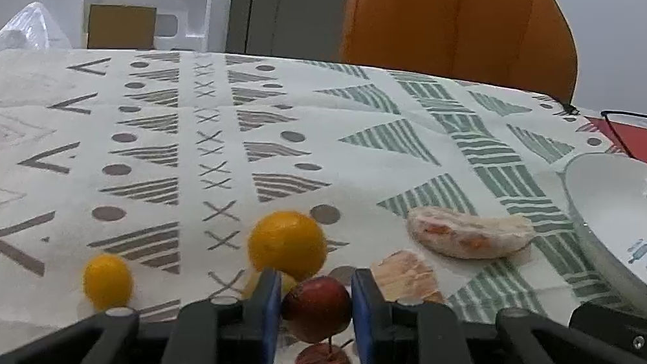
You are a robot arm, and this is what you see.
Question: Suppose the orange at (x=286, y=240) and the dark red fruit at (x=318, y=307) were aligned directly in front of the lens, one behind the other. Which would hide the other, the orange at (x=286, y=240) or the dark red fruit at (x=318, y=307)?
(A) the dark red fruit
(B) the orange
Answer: A

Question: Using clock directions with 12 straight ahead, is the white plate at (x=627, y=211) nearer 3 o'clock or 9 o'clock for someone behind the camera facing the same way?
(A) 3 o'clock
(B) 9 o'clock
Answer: A

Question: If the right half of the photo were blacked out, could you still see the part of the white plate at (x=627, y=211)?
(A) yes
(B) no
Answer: B

